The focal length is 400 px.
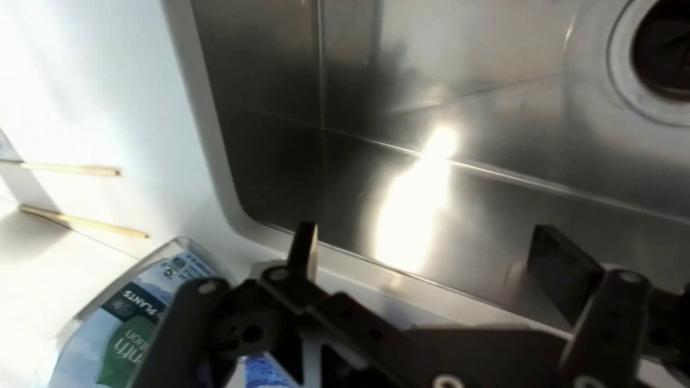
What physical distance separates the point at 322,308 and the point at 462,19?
28.7cm

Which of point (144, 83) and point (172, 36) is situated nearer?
point (172, 36)

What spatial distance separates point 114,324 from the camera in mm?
271

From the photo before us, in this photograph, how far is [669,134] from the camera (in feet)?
0.963

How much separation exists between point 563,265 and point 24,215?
552mm

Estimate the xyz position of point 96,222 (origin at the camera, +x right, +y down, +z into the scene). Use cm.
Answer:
(-24.9, 2.9, 40.0)

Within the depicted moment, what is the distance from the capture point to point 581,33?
281 mm

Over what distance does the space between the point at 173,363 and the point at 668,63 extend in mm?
350

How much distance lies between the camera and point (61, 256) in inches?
16.36

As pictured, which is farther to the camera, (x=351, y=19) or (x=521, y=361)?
(x=351, y=19)

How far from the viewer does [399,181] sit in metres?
0.368

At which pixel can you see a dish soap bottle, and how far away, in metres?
(143, 318), 0.280 metres

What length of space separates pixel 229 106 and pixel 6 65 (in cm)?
18.3

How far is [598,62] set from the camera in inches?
11.29

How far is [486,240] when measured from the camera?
0.315 meters

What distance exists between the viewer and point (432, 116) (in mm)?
365

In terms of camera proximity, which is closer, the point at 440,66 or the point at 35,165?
the point at 440,66

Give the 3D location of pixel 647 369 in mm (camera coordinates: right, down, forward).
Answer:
(170, 99, 222)
